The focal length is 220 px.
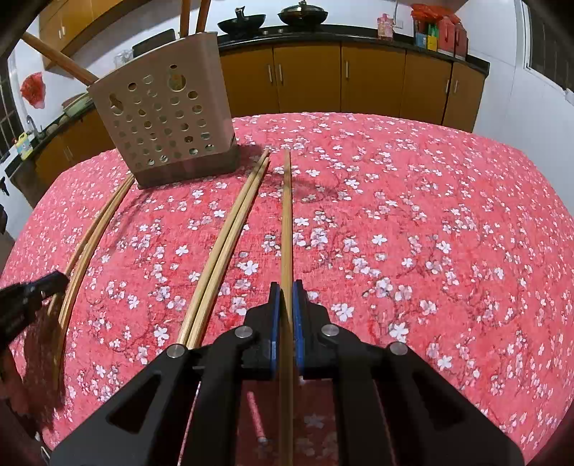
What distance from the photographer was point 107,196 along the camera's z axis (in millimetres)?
226

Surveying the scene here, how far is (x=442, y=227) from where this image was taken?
0.496 feet

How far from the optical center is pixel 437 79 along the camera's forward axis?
3.054 feet

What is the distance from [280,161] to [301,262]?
12.4 cm

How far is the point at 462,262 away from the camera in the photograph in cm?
12.8

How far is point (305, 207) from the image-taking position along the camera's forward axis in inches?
6.96

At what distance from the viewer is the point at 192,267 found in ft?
0.481

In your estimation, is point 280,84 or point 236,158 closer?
point 236,158

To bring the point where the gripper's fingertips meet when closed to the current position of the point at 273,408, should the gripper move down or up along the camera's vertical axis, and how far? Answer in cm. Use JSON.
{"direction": "down", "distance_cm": 5.4}

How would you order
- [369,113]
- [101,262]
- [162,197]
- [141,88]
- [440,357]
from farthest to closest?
[369,113], [162,197], [101,262], [141,88], [440,357]

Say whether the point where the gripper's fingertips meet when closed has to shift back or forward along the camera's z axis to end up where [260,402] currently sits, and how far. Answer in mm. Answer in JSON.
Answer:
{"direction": "back", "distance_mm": 39}

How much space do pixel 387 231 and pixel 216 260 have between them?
0.413 ft

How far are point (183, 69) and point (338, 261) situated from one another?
0.192 metres

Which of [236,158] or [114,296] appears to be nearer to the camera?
[114,296]

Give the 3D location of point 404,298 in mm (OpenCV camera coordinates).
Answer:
(73, 41, 119)

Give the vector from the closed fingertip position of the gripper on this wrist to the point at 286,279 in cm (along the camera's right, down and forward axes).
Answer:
(-0.1, -0.8, 0.4)

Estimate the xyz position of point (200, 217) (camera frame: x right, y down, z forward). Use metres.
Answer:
(-0.074, -0.013, 0.179)

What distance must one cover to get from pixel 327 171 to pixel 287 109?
121.9cm

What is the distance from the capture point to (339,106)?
1185 millimetres

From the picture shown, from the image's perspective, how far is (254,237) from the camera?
0.161 metres

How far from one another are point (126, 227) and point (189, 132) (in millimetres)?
114

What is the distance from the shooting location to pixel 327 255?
14.6 centimetres

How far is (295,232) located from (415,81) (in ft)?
4.955

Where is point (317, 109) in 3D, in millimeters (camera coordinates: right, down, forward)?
(192, -759, 1210)

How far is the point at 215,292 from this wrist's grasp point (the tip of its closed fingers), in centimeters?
4.7

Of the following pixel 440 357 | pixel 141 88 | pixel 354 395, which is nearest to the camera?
pixel 354 395
